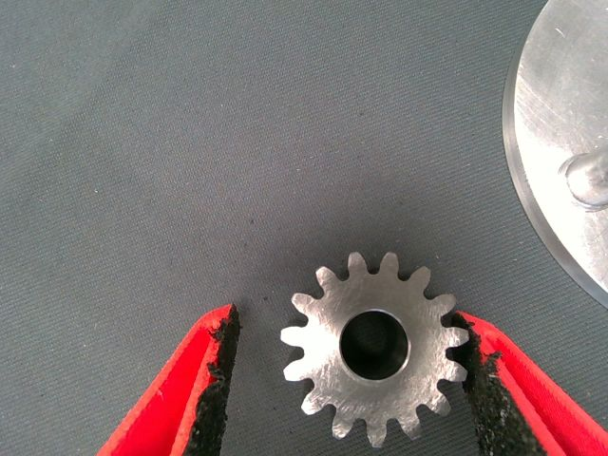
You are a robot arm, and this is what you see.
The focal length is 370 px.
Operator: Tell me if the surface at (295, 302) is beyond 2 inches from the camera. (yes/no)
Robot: Yes.
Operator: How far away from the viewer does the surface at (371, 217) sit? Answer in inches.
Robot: 4.2 inches.
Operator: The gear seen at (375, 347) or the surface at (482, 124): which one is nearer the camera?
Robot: The gear seen at (375, 347).
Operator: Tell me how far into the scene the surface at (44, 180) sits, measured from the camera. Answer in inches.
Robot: 4.4 inches.
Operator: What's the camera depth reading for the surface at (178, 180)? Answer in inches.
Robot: 4.4 inches.
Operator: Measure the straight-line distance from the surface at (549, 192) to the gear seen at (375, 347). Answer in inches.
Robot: 2.6 inches.
